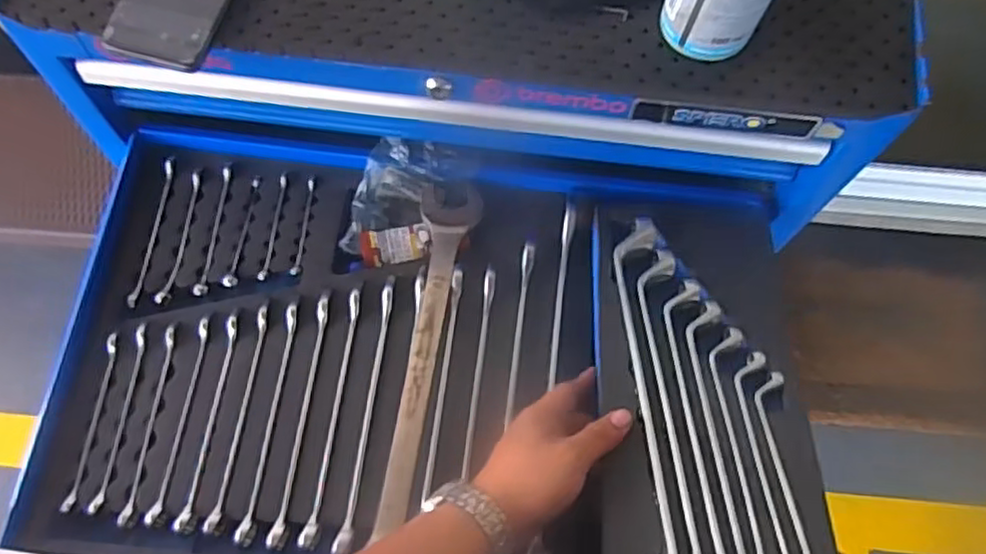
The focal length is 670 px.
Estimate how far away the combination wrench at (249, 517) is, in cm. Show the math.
Edges: (296, 302), (241, 546)
True span across the view: about 21.0 cm
Span in the image = sqrt((296 - 241)^2 + (546 - 302)^2) = 250 px
Distance from the camera = focal length * true span / span in the image = 670 * 21.0 / 250 = 56.3 cm
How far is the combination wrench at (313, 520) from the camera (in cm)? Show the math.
Edges: (360, 288), (306, 550)
True span across the view: about 22.3 cm
Span in the image = sqrt((360 - 306)^2 + (550 - 288)^2) = 268 px
Distance from the camera = focal length * true span / span in the image = 670 * 22.3 / 268 = 55.8 cm
